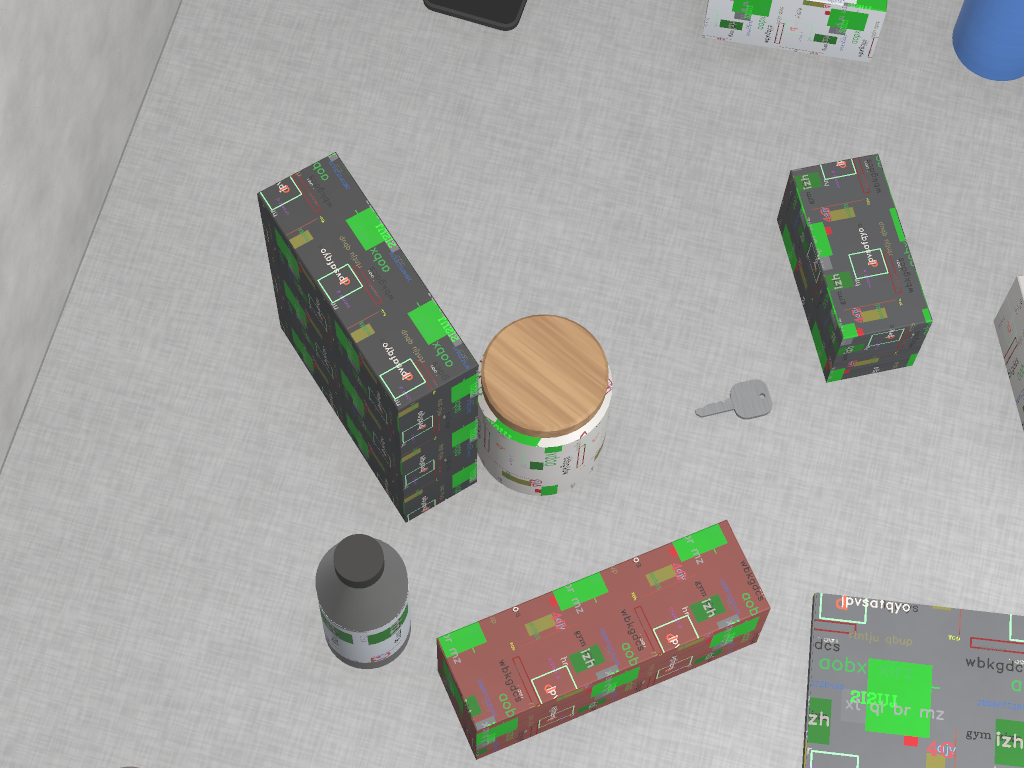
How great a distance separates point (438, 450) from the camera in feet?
4.631

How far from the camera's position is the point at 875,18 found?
158.8 centimetres

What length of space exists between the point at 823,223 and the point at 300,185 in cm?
36.3

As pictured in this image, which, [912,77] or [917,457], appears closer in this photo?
[917,457]

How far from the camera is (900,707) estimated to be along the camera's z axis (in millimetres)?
1441

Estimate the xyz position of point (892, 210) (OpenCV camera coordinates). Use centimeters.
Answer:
(25.5, -11.6, 151.0)

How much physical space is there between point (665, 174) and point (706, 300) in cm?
10.2

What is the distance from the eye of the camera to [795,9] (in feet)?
5.228

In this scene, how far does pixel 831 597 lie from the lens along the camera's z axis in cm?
146.9

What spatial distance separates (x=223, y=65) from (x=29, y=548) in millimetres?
385

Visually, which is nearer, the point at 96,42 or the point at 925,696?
the point at 925,696

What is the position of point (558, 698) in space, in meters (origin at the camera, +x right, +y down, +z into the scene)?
(0.028, 0.192, 1.378)

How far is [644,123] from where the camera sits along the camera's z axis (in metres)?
1.618

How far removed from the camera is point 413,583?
1.478m

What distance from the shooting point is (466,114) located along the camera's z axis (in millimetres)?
1618

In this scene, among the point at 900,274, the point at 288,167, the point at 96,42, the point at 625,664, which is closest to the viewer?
the point at 625,664

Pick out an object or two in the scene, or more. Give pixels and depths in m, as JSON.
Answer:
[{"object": "bottle", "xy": [364, 601], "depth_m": 1.353}, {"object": "key", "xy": [742, 401], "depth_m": 1.530}]

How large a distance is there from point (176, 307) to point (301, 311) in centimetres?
14.9
